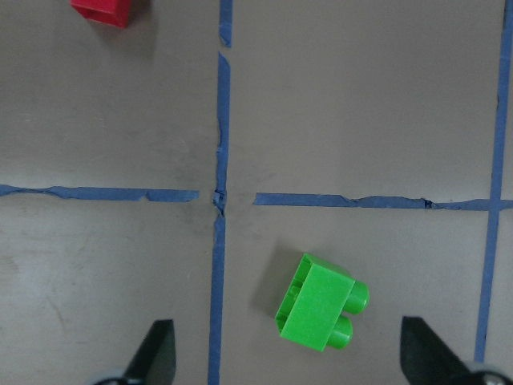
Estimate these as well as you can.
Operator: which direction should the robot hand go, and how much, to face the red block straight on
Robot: left: 12.0 centimeters and up: 16.8 centimeters
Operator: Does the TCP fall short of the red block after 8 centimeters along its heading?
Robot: yep
